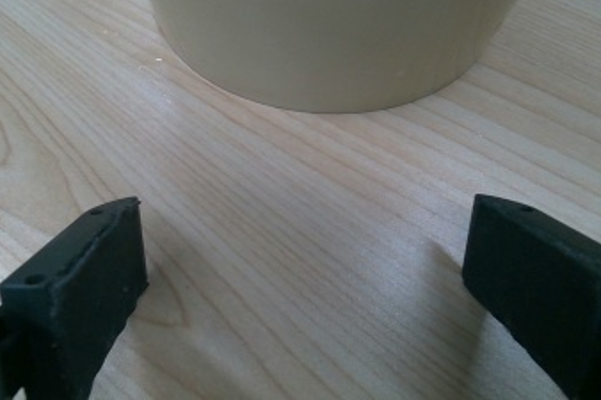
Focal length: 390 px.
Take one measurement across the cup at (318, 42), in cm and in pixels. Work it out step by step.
Physical span ≈ 10.5 cm
Edges: (168, 42), (488, 42)
Span in pixels = 488 - 168 = 320 px
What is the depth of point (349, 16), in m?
0.093
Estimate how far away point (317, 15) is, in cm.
9.3
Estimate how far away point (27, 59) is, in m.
0.138
